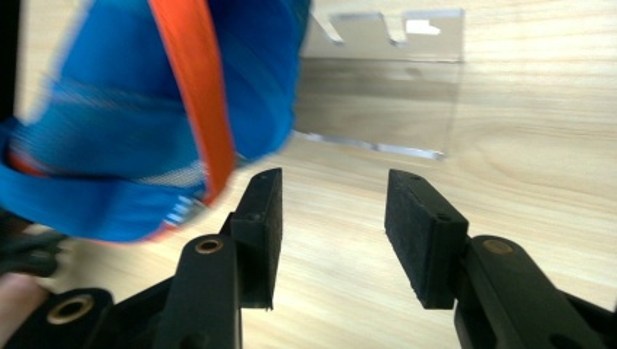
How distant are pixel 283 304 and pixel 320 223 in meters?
0.079

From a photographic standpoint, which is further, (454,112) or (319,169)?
(319,169)

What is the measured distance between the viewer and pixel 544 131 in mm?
178

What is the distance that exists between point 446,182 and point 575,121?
0.243 ft

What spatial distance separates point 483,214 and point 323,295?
0.129 m

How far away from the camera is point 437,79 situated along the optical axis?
203 millimetres

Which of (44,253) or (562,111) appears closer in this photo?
(562,111)

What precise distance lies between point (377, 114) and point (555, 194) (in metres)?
0.114

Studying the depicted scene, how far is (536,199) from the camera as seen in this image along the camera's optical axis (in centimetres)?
18.2

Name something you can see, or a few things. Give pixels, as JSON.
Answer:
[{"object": "clear rack", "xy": [386, 93]}]

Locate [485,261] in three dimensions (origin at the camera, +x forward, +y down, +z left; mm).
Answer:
(63, 17, -36)

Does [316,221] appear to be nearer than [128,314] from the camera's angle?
No

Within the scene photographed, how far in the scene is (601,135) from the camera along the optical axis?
16.7 centimetres

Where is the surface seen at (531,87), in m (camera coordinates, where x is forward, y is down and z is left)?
(0.180, -0.050, -0.129)

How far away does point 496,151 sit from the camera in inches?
7.46

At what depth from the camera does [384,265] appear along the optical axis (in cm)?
22.3

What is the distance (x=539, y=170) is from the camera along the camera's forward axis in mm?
180

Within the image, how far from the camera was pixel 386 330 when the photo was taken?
22.4 cm
